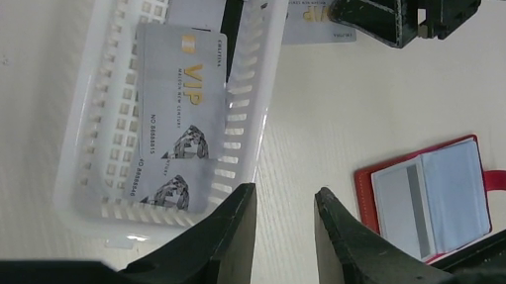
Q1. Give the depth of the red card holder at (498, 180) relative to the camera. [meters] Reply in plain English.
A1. The camera is separated from the red card holder at (498, 180) by 0.392m.

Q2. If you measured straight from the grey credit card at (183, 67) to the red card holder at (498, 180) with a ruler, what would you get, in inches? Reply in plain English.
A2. A straight line from the grey credit card at (183, 67) to the red card holder at (498, 180) would be 13.0in long.

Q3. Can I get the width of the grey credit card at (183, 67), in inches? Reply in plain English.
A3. A gripper closing on the grey credit card at (183, 67) needs an opening of about 2.2in.

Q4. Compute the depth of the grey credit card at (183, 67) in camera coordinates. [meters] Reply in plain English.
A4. From the lens, the grey credit card at (183, 67) is about 0.251m away.

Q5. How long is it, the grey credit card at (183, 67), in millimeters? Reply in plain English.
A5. The estimate for the length of the grey credit card at (183, 67) is 86mm.

